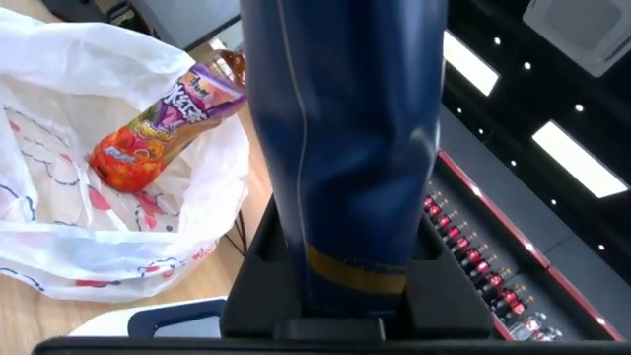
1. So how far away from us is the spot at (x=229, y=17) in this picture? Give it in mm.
about 586 mm
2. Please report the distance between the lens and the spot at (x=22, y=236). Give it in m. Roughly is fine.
about 0.20 m
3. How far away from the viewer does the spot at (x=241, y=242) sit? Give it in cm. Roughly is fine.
about 53 cm
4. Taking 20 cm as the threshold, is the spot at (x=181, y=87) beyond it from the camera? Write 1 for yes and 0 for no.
1
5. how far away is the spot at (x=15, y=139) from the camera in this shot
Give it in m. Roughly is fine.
about 0.27 m
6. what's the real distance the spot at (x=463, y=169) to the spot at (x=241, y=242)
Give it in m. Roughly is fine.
about 2.00 m
